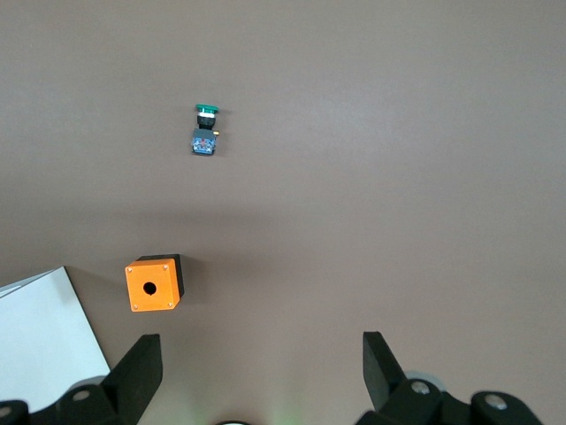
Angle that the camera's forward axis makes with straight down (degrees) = 10°
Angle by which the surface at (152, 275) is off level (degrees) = 2°
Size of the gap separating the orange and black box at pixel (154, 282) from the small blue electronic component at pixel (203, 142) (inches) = 7.0 inches
